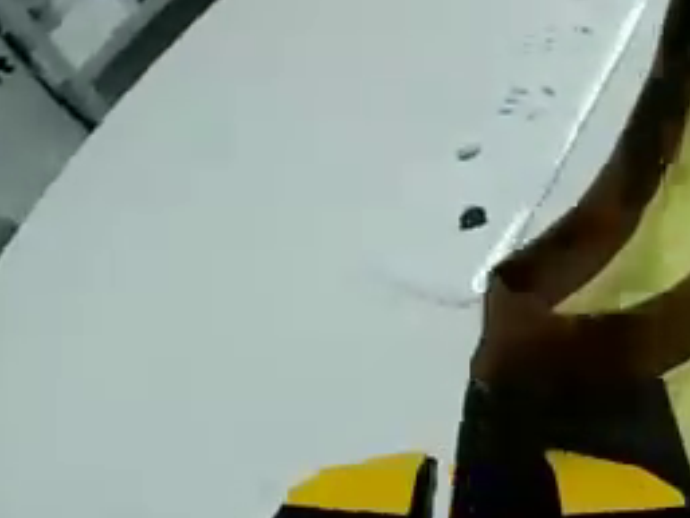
At what distance from the camera does the point at (36,103) appear in cm? Digits only.
194.2
Which is nearer to us in this shot, the point at (369,269) or the point at (189,304)?
point at (369,269)
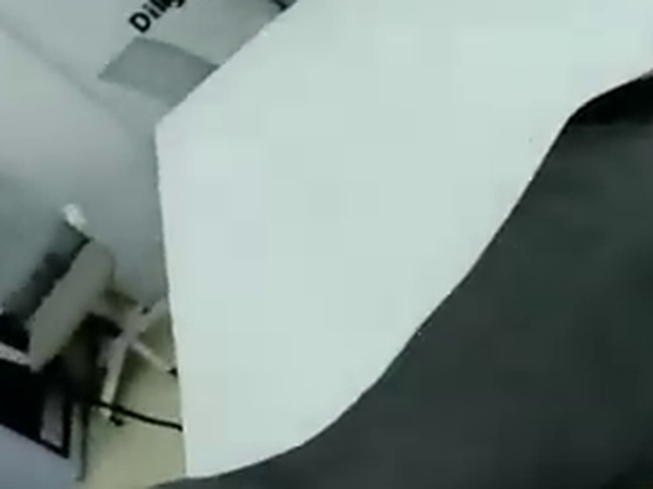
At what distance from the camera does the point at (195,205) appear in cm? Digits only.
44.1
Which is nearer to us in this shot, the point at (563,464) or the point at (331,112)?
point at (563,464)
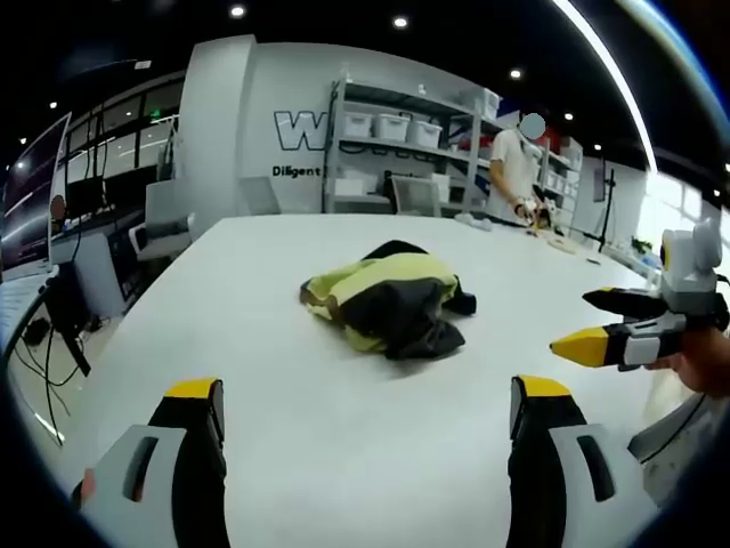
At what distance from the camera does the point at (308,175) appear in cm? Digits only.
243.4
Which is nearer to us in this shot, the point at (504,361) or the point at (411,228)?
point at (504,361)
